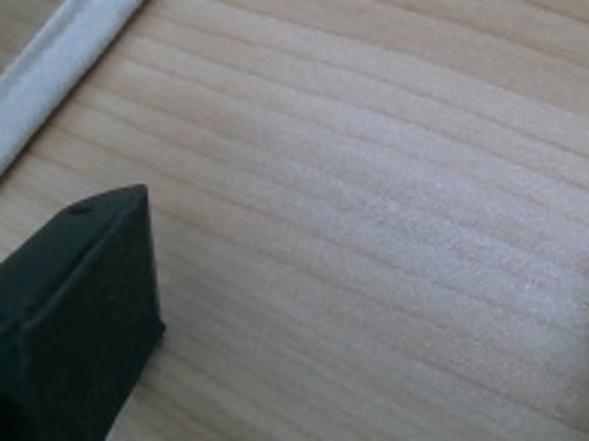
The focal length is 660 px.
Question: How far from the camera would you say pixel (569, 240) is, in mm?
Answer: 113 mm

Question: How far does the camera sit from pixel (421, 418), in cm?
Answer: 10.3 cm

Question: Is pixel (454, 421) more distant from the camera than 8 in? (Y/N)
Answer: N

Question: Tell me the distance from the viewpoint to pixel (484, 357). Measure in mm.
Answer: 106 mm

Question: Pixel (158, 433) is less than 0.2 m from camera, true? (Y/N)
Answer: Y

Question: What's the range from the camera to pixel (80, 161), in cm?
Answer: 12.7 cm

